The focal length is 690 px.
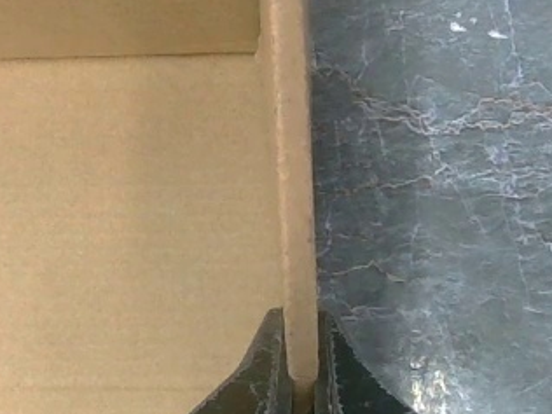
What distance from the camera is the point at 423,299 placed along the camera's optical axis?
0.168 metres

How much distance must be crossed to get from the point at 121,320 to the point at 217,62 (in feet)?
0.220

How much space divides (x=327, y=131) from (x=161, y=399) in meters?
0.078

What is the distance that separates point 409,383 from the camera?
0.544 ft

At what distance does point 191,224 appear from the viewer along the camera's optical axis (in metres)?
0.167

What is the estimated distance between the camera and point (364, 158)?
0.572ft

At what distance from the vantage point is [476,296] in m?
0.167

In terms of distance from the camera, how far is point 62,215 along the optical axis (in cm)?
16.9

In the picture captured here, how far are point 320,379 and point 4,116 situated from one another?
0.113 m

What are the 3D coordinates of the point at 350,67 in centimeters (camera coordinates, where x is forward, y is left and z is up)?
(17.8, -1.9, 3.6)

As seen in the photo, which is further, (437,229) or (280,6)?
(437,229)

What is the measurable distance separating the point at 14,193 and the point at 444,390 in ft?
0.382

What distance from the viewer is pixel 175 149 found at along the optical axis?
16.9 centimetres

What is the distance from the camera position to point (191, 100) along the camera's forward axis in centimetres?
17.1

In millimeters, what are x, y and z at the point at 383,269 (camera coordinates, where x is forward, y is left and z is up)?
(170, -27, -16)

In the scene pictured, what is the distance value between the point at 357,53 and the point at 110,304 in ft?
0.291

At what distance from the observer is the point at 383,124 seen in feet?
0.574

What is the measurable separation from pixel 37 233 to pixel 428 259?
9.7 centimetres

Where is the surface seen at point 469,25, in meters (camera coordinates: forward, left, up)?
(0.177, -0.050, 0.047)

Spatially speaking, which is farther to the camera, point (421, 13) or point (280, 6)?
point (421, 13)

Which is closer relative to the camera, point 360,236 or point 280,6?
point 280,6
